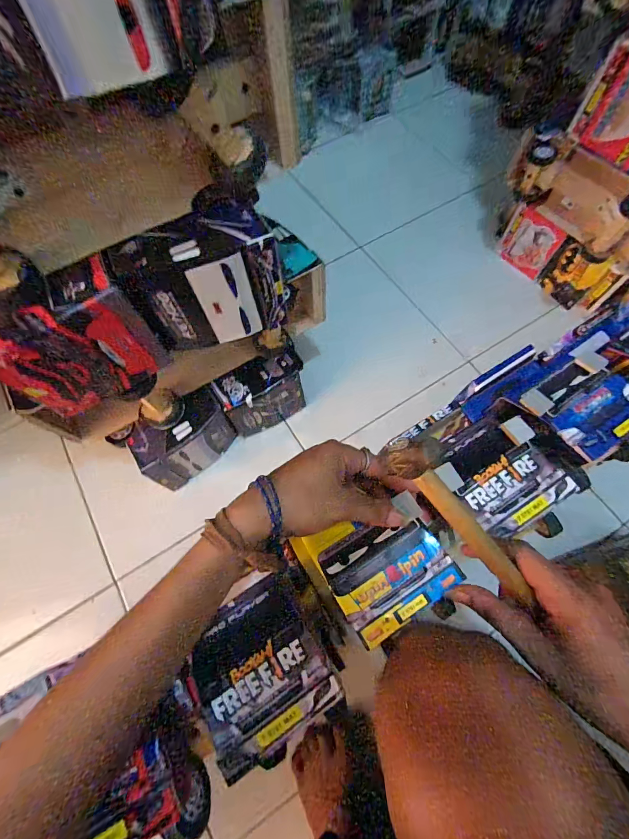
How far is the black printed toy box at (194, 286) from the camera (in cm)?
40.3
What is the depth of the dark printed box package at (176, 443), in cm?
62.0
